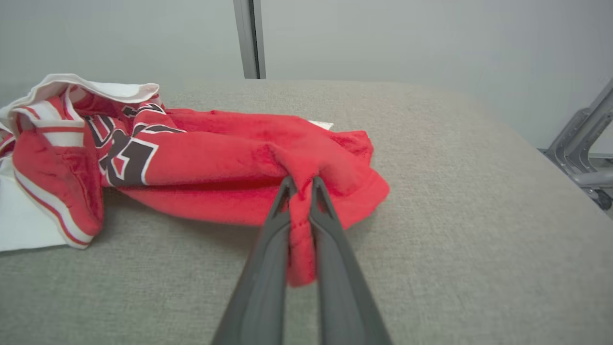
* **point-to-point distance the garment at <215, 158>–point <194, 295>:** 8.5 centimeters.
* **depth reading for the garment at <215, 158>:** 12.5 centimeters.
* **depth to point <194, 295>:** 13.9 centimeters.
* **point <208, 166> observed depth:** 12.5 centimeters.
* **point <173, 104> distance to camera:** 30.5 centimeters.
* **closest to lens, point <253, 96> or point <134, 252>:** Point <134, 252>.
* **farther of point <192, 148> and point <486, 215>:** Point <486, 215>.
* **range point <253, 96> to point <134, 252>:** 24.1 centimeters.
